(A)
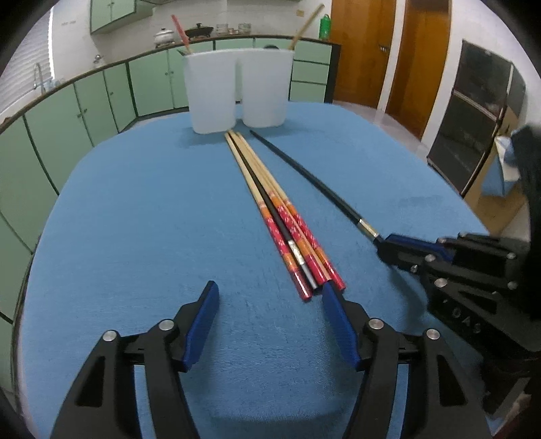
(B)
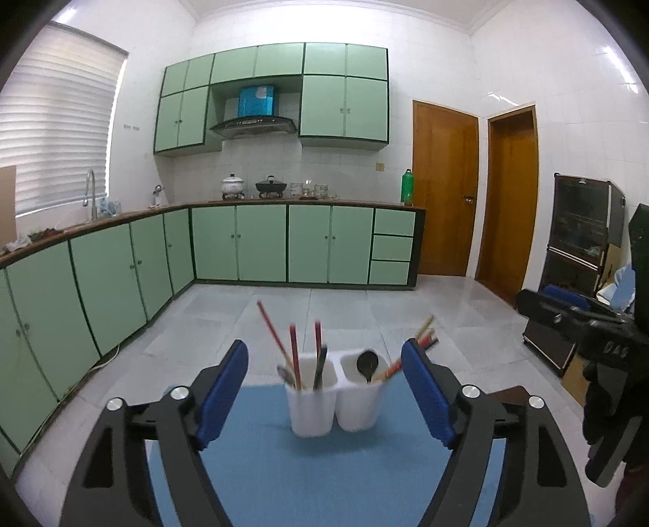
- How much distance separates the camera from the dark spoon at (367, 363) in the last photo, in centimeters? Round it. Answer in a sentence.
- I'd say 36cm.
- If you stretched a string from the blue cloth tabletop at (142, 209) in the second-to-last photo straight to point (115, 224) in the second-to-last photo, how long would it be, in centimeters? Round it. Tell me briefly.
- approx 3cm
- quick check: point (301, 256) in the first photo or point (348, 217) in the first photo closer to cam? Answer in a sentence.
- That would be point (301, 256) in the first photo.
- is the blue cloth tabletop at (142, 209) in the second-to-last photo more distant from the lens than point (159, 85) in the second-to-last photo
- no
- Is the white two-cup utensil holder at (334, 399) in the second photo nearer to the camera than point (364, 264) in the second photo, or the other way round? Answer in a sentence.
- The white two-cup utensil holder at (334, 399) in the second photo is nearer the lens.
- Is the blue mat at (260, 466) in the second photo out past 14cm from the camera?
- yes
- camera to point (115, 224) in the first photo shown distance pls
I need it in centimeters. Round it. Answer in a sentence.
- I'd estimate 15cm.
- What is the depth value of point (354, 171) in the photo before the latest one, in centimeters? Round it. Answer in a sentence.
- The camera is 22cm from point (354, 171) in the photo before the latest one.
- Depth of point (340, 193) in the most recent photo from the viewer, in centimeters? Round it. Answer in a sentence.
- I'd estimate 244cm.
